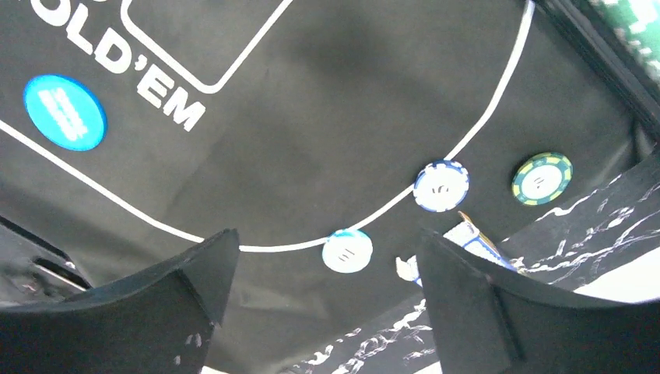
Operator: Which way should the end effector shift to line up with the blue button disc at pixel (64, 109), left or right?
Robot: left
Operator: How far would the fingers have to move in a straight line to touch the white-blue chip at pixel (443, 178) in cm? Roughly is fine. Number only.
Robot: 13
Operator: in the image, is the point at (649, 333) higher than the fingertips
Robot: no
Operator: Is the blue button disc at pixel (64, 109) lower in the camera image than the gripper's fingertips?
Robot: no
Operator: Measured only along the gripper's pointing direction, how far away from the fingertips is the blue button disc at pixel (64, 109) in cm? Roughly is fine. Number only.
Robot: 11
